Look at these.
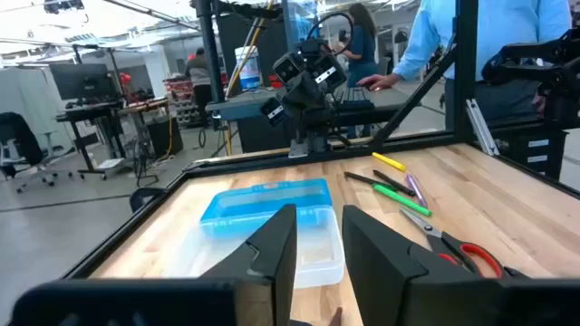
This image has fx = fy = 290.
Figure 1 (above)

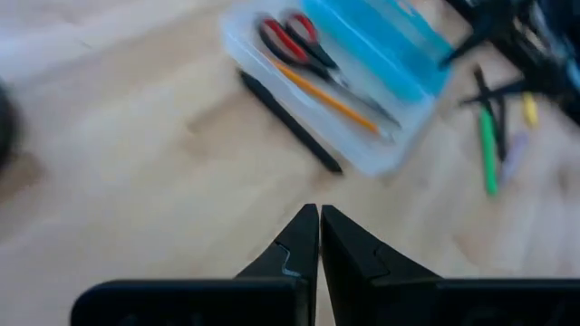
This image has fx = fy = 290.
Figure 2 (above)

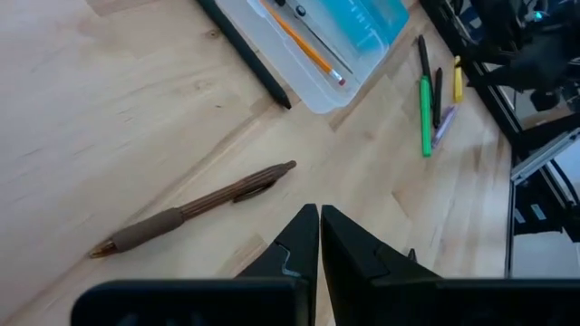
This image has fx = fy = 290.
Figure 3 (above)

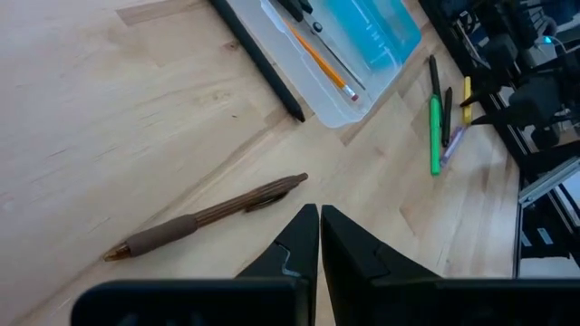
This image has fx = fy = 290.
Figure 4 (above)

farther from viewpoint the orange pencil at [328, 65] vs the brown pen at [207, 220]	orange pencil
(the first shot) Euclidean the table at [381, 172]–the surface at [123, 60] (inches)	191.3
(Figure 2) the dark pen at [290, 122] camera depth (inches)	11.5
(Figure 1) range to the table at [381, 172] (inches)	22.7
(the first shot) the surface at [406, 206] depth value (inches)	17.2
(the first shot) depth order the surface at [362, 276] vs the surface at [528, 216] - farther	surface at [528, 216]
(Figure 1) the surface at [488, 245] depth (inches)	12.9
